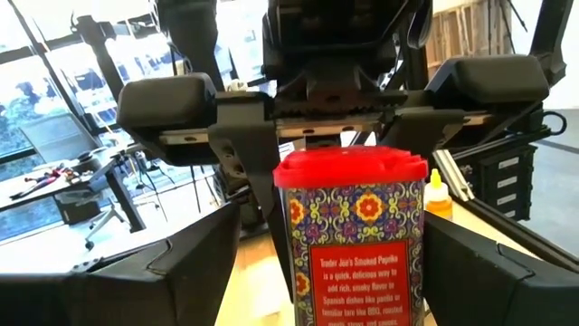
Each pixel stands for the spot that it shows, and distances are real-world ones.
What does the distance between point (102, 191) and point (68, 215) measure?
71.1 cm

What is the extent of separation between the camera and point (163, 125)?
0.451 ft

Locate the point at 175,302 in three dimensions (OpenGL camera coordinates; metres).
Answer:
(-0.025, -0.029, -0.061)

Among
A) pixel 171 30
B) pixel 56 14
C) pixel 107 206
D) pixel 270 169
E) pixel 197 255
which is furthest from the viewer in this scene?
pixel 107 206

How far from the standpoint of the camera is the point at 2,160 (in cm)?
272.0

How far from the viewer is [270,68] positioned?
133mm

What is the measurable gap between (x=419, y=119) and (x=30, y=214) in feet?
13.12

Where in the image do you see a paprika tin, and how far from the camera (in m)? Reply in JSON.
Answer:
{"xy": [353, 244], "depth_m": 0.085}

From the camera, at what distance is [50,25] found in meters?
2.49

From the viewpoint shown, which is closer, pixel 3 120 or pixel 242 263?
pixel 242 263

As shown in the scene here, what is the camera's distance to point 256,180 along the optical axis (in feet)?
0.43

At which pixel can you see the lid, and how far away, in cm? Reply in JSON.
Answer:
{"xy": [351, 165], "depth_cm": 8.5}

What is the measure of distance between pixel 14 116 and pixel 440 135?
3658 mm

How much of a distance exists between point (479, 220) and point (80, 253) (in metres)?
2.90

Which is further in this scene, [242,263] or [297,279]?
[242,263]

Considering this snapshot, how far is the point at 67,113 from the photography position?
261.5 cm

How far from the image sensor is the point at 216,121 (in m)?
0.14

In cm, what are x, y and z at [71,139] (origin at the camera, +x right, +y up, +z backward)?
(-197.1, 24.2, -259.4)

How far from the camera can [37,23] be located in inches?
96.84
